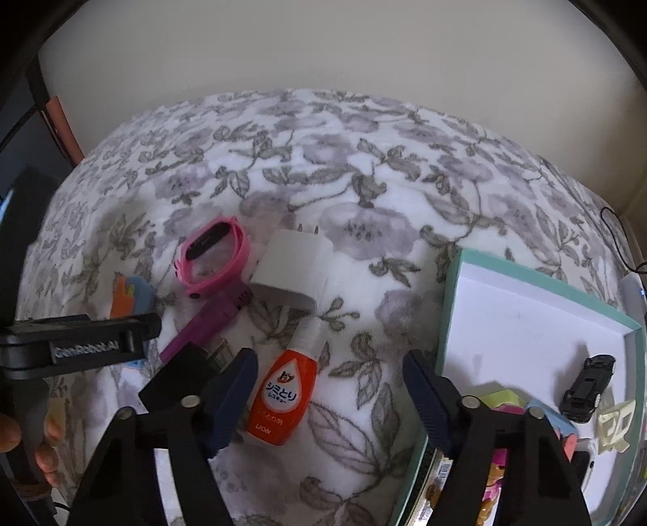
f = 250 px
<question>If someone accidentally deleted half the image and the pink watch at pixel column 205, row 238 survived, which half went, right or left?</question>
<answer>right</answer>
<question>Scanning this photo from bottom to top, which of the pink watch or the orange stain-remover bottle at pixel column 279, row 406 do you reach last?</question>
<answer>the pink watch</answer>
